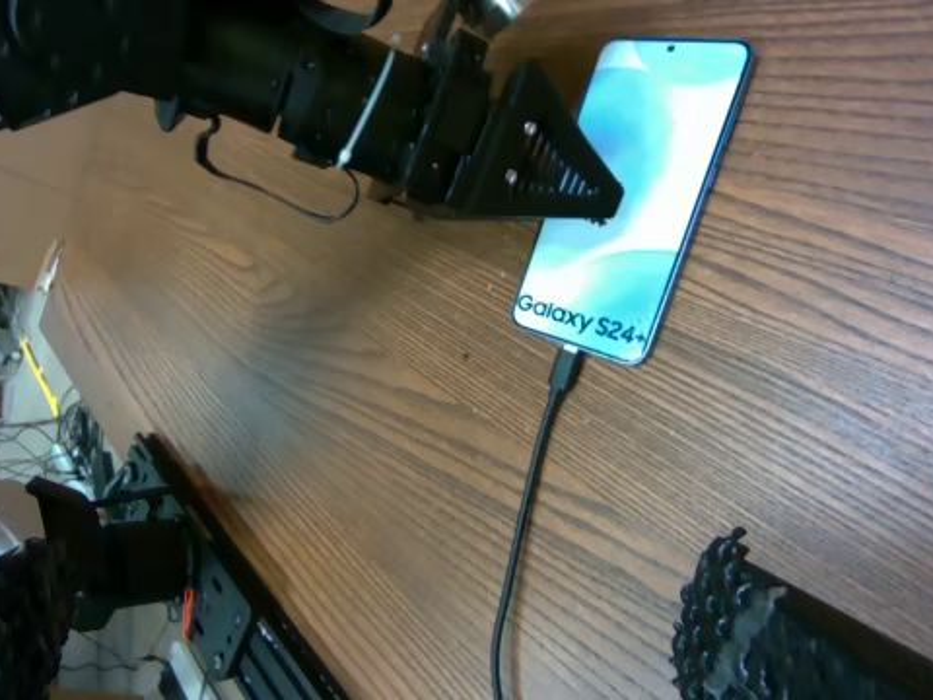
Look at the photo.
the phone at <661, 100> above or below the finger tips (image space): Above.
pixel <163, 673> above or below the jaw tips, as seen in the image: Below.
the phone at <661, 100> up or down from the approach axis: Up.
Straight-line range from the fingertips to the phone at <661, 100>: 301 mm.
